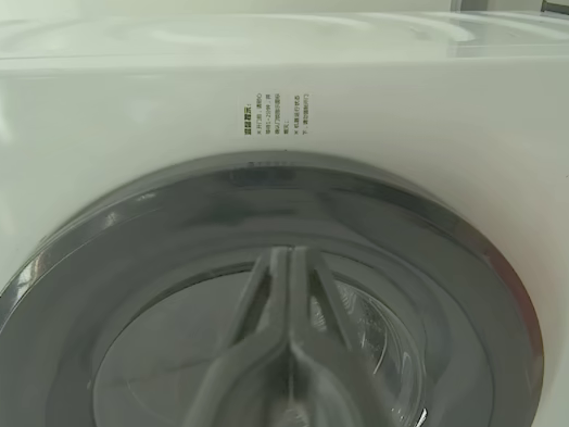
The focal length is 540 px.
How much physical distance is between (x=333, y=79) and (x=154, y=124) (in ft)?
0.42

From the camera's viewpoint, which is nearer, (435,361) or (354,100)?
(354,100)

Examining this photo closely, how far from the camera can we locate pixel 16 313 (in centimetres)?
40.0

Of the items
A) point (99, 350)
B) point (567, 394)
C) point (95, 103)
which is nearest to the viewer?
point (95, 103)

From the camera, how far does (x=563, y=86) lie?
400 mm

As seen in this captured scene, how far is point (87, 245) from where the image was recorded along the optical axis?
15.17 inches

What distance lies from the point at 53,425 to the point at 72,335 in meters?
0.09

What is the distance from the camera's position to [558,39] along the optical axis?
0.47 meters

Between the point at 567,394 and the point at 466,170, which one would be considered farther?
the point at 567,394

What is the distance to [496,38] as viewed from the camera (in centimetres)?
47.5

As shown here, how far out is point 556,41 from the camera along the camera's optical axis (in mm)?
452

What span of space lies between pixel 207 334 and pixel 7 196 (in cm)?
18.6

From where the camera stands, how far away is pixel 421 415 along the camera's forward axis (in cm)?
48.7

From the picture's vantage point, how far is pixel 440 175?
417 mm

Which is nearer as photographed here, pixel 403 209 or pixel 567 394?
pixel 403 209

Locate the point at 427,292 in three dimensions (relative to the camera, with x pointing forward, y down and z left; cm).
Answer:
(43.3, 6.6, -11.7)

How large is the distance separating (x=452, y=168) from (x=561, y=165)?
0.302 ft

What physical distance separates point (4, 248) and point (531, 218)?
1.354 ft

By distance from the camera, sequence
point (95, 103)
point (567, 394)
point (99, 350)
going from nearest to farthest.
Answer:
point (95, 103) < point (99, 350) < point (567, 394)

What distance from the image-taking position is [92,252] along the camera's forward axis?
15.37 inches

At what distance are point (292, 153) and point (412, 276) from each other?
0.456ft

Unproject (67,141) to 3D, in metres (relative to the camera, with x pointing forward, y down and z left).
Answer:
(0.384, -0.049, 0.149)

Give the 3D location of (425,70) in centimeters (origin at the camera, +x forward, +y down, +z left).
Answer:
(39.0, -10.2, -10.1)
